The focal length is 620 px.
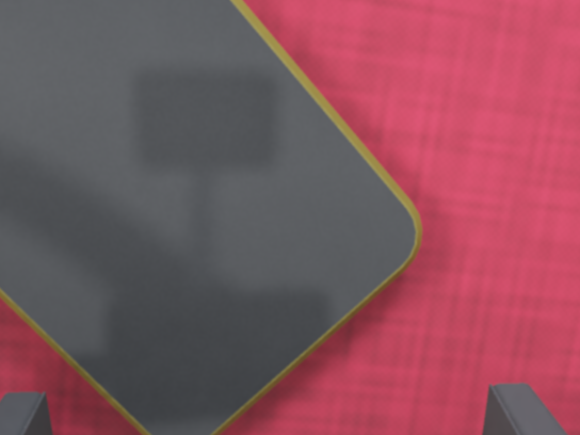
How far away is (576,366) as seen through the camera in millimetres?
146

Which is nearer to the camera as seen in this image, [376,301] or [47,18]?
[47,18]

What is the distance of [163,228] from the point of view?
0.121 metres

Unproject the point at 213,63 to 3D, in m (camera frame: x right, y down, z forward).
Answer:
(-0.014, -0.029, 0.117)

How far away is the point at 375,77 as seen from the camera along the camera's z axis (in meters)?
0.130

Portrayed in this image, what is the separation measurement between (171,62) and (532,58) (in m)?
0.076

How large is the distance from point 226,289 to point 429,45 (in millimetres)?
66

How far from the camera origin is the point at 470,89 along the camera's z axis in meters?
0.133

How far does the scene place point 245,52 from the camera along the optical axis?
11.8 cm

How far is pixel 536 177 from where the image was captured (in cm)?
13.8

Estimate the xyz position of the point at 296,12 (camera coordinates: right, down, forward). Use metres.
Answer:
(0.001, -0.042, 0.126)

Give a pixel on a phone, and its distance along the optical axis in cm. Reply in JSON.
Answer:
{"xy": [151, 181], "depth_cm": 11.9}

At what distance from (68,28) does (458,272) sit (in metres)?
0.095

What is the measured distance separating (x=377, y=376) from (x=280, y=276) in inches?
1.39

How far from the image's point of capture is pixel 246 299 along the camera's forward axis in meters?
0.125

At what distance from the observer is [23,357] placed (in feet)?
0.424
